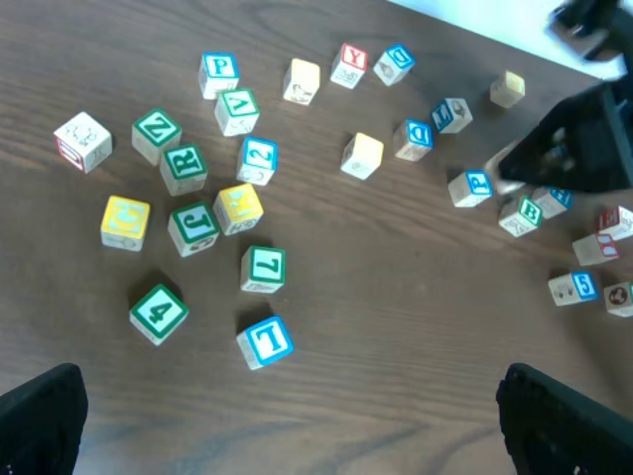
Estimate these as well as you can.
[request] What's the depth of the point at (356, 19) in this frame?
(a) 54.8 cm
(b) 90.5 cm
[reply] a
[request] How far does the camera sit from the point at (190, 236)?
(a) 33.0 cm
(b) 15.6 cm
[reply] a
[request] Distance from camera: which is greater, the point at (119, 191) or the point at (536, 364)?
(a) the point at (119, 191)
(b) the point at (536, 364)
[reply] b
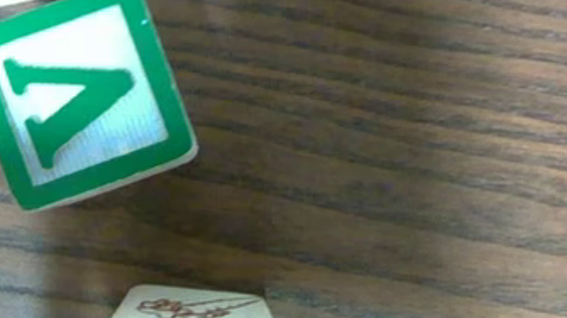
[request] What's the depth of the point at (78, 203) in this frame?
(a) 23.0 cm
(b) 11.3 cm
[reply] b
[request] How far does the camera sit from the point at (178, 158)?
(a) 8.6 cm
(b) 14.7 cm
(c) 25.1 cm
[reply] a
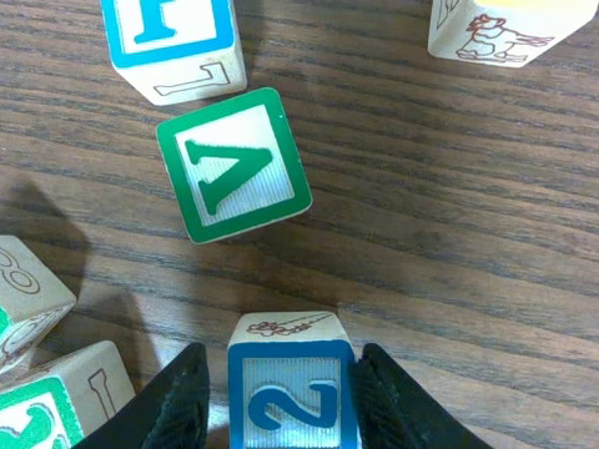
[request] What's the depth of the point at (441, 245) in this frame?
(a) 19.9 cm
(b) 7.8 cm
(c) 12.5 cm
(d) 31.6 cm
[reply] c
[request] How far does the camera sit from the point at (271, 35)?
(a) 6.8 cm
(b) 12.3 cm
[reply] b
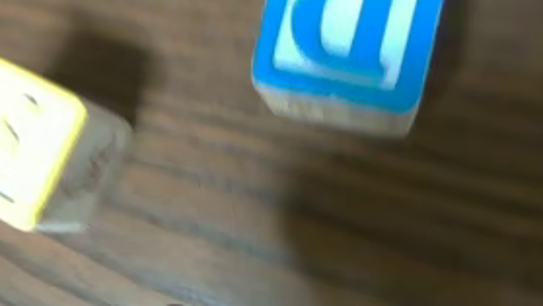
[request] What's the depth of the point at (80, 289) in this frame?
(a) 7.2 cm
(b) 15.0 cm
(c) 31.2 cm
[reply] b
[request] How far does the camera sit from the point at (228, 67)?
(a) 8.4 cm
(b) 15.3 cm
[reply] b
